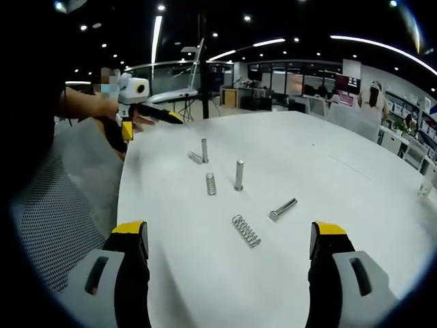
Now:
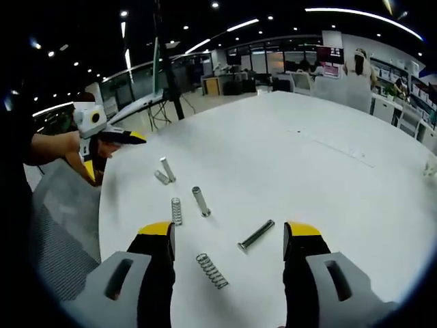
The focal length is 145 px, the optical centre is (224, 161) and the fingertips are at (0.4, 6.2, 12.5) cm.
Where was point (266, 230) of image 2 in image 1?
[291, 206]
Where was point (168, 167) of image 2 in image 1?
[205, 148]
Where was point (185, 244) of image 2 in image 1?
[219, 209]
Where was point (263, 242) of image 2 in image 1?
[289, 215]
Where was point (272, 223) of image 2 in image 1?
[296, 201]
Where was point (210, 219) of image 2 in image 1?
[242, 193]
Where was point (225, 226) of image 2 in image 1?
[256, 199]
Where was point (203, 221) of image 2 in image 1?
[236, 193]
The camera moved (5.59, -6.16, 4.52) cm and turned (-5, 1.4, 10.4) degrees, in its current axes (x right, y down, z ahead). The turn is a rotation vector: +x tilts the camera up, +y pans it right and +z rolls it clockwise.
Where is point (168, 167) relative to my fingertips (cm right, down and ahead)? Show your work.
In image 1: (205, 148)
Lens distortion: too large to triangulate
Depth ≈ 28.0 cm
Right of the camera ≈ -11.4 cm
Down from the camera ≈ 1.3 cm
Offset = (right, down, depth) - fingertips = (-11.4, 1.3, 28.0) - (0.4, 6.2, 12.5) = (-11.8, -4.9, 15.5) cm
Is that point where the fingertips would close? no
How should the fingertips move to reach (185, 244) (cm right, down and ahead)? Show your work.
In image 1: (219, 209)
Lens distortion: too large to triangulate
Depth ≈ 17.8 cm
Right of the camera ≈ -5.6 cm
Down from the camera ≈ 12.0 cm
Offset = (right, down, depth) - fingertips = (-5.6, 12.0, 17.8) - (0.4, 6.2, 12.5) = (-6.0, 5.8, 5.3) cm
Is that point where the fingertips would close? no
